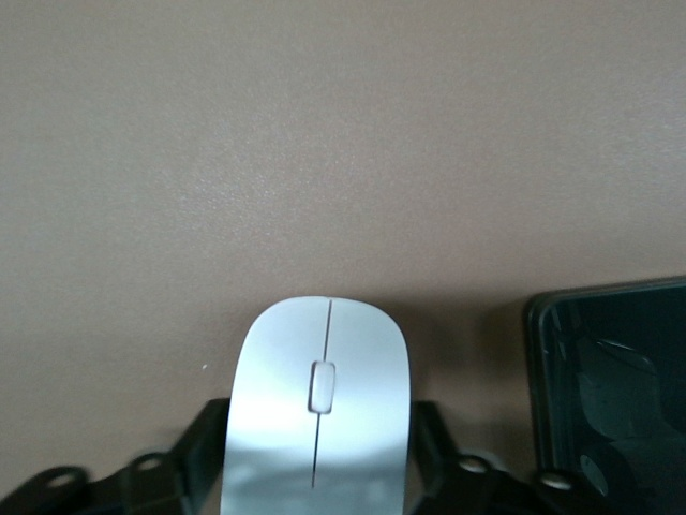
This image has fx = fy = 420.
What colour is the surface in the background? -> The surface is a greyish beige.
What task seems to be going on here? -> The gripper seems to be picking up or placing a computer mouse.
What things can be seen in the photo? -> A computer mouse, a dark glossy object, black gripper parts and a plain surface
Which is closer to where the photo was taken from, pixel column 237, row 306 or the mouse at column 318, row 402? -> The mouse at column 318, row 402
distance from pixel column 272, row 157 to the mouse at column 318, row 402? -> 8.4 centimeters
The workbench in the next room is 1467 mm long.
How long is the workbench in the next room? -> 1467 mm
